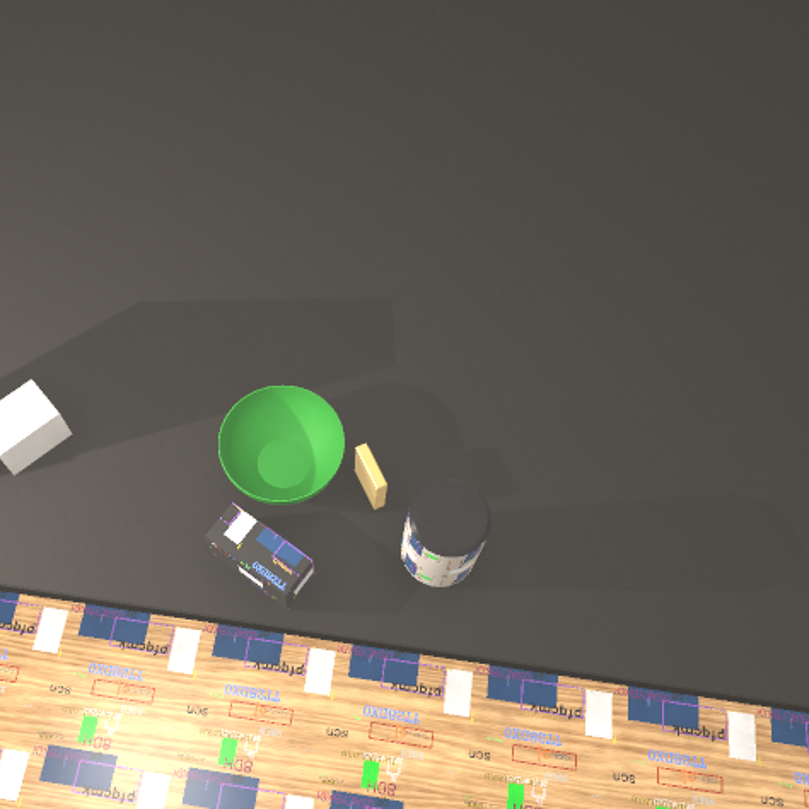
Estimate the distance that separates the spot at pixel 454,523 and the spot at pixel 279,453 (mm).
225
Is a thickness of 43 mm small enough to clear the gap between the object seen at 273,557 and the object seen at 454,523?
yep
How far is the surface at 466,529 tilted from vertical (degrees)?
90
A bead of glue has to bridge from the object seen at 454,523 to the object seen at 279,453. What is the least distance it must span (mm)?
82
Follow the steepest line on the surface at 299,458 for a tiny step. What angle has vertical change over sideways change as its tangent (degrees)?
1
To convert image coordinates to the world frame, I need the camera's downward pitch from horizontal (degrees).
64
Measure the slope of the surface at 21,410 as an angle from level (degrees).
0
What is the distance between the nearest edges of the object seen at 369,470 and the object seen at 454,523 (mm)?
34
